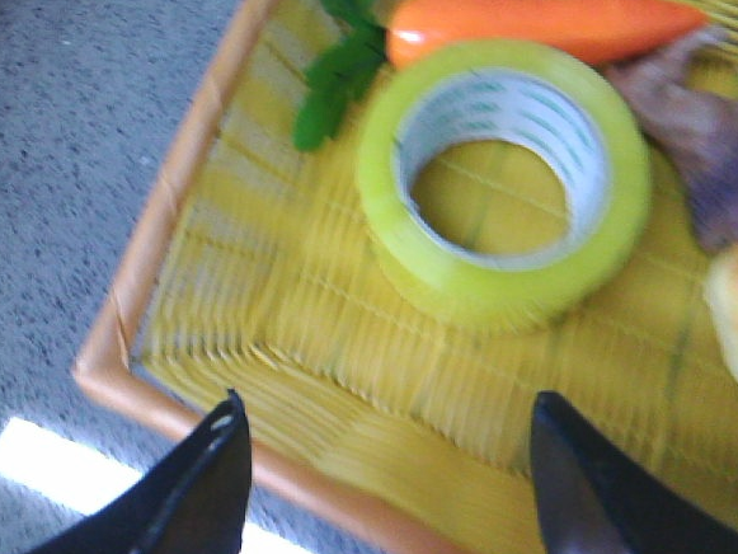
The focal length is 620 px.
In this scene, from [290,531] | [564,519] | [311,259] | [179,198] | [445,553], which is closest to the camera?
[564,519]

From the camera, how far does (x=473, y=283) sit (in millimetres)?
228

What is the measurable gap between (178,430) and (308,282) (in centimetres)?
9.4

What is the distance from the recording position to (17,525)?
0.27m

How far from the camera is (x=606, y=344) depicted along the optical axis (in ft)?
0.87

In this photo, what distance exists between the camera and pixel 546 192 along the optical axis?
28.9cm

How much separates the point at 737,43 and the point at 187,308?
27.2cm

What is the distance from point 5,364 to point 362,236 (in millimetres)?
171

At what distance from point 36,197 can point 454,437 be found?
231 millimetres

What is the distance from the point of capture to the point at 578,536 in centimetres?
8.9

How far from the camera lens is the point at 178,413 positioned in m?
0.21

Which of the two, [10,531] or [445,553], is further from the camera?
[10,531]

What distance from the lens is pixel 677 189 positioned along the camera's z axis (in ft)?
0.93

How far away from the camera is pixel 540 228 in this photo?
28.4cm

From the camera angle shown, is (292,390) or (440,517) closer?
(440,517)

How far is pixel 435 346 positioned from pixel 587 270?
0.241ft

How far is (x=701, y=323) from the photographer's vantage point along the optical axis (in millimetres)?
263

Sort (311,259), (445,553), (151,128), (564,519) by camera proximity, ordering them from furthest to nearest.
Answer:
(151,128)
(311,259)
(445,553)
(564,519)

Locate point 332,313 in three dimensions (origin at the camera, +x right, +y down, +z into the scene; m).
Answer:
(-0.016, 0.016, 0.275)

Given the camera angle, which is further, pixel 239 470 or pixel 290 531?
pixel 290 531

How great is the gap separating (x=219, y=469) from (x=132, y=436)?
201mm

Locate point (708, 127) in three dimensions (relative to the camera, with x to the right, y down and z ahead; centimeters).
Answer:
(14.3, -6.3, 26.0)

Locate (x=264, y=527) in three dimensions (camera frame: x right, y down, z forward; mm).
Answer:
(-43, 103, 260)
